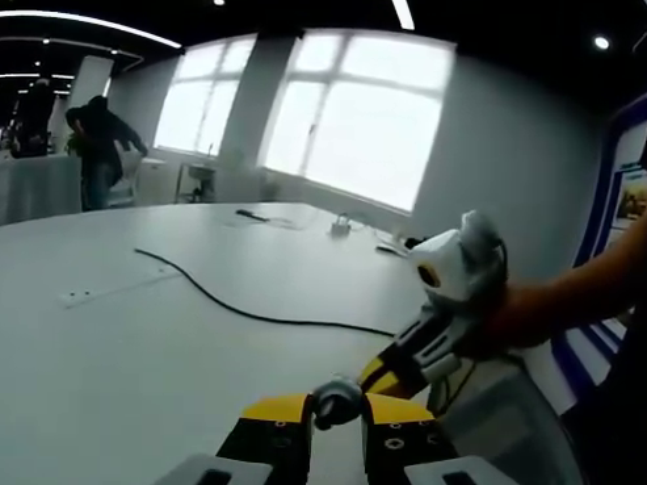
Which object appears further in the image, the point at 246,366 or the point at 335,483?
the point at 246,366

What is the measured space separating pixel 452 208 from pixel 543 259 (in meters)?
0.93

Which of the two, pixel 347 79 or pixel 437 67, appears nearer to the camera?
pixel 437 67

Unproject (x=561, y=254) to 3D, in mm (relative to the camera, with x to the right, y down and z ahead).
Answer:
(1960, 39, 1680)

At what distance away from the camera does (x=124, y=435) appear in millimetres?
188

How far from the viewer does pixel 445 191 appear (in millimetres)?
2174

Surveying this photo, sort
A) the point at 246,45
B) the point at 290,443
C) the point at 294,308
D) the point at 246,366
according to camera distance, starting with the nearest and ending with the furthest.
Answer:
1. the point at 290,443
2. the point at 246,366
3. the point at 294,308
4. the point at 246,45

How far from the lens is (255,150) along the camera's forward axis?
3.04 metres

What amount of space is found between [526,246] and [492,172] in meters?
0.67

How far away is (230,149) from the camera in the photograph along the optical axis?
321.2 cm

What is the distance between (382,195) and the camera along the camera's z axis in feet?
8.13

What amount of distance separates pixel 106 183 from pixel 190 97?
2.34 meters

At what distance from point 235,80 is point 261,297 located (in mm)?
3627

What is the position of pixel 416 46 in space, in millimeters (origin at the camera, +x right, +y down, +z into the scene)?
(881, -1974, 2147)

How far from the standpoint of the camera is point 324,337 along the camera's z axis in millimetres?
520

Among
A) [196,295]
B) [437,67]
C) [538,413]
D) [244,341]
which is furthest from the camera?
[437,67]

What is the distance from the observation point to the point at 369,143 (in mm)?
2490

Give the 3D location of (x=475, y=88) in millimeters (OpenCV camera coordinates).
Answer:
(1322, -1416, 1938)

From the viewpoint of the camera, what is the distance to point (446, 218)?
2.19m

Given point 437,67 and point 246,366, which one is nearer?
point 246,366

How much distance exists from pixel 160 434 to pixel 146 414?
3.3cm

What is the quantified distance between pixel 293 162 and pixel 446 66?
1872 millimetres

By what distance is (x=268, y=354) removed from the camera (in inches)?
16.67
